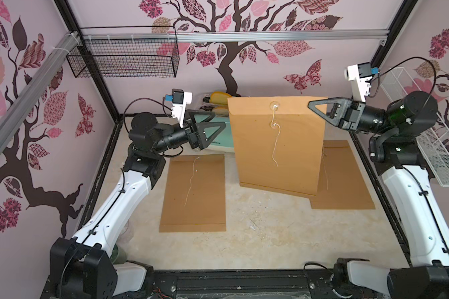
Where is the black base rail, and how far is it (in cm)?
(249, 288), 76.4 cm
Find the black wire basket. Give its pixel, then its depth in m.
(153, 51), 0.951 m
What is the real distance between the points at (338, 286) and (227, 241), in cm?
35.4
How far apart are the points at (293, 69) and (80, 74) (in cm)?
85.6
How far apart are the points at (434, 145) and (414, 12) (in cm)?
46.9
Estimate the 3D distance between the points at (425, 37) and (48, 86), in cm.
122.7
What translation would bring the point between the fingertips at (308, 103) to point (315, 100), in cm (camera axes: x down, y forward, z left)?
-0.5, -0.9, -1.3
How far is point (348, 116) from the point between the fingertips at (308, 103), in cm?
9.2
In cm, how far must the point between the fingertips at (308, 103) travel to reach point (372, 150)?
16.9
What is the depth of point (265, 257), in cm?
81.1
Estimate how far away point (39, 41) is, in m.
0.748
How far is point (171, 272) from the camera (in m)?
0.804
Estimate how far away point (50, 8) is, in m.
0.815
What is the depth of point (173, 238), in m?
0.857
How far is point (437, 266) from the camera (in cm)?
38.5
